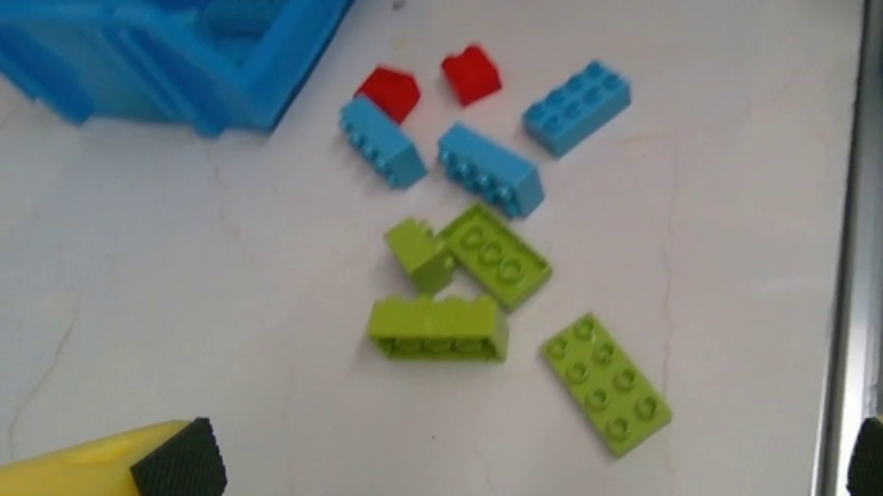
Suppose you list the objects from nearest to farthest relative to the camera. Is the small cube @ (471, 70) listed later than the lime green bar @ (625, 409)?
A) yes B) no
A
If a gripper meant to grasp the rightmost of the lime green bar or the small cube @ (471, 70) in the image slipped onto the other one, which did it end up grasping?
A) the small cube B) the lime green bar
A
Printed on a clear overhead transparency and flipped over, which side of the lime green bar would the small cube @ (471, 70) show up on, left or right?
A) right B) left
A
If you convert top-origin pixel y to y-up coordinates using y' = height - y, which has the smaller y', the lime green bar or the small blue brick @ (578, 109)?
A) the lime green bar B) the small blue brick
A
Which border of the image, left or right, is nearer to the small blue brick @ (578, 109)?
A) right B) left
A
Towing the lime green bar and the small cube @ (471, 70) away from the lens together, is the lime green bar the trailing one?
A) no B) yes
B
